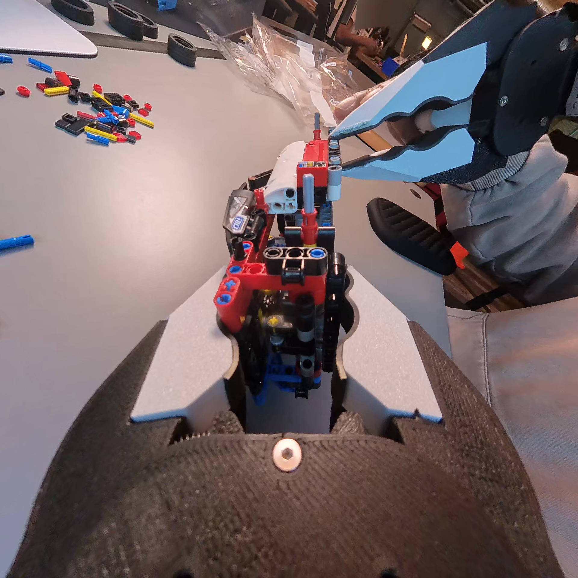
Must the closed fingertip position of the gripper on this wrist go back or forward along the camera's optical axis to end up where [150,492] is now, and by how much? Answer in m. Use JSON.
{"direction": "back", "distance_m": 0.108}

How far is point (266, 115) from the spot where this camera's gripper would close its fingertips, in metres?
0.420

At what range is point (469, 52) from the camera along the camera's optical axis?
144 mm

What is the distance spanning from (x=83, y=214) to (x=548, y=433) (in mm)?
388

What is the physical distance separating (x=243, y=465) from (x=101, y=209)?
212 millimetres

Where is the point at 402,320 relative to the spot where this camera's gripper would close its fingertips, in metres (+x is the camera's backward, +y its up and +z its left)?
(0.061, -0.026, -0.043)

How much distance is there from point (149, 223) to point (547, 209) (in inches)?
16.00

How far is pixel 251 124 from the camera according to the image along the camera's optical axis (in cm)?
39.2

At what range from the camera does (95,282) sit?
0.503 ft

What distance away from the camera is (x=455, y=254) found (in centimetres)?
244.0

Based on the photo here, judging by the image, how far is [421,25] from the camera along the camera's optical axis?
11.193 ft

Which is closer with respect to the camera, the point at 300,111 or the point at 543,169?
the point at 543,169

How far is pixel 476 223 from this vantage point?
29.5 cm

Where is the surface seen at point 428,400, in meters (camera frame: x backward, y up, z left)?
(-0.065, -0.030, -0.037)

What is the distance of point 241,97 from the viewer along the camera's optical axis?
43.6cm

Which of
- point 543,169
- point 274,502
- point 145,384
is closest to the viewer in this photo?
point 274,502

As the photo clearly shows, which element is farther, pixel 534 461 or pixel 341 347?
pixel 534 461

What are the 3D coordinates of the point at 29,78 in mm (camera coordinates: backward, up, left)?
(-223, 194, 238)

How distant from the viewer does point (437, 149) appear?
0.549ft

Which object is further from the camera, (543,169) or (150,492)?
(543,169)

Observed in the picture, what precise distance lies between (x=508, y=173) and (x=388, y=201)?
205 millimetres

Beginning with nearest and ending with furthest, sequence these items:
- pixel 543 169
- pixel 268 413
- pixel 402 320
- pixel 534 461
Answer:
pixel 402 320 < pixel 268 413 < pixel 534 461 < pixel 543 169

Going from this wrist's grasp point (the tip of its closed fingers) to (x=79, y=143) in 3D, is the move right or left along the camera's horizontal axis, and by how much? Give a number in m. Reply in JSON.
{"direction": "left", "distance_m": 0.179}

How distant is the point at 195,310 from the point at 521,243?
380 millimetres

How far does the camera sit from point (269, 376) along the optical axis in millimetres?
126

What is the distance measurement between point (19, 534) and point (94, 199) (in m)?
0.192

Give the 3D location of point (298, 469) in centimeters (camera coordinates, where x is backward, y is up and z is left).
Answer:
(-4.9, -3.6, -0.2)
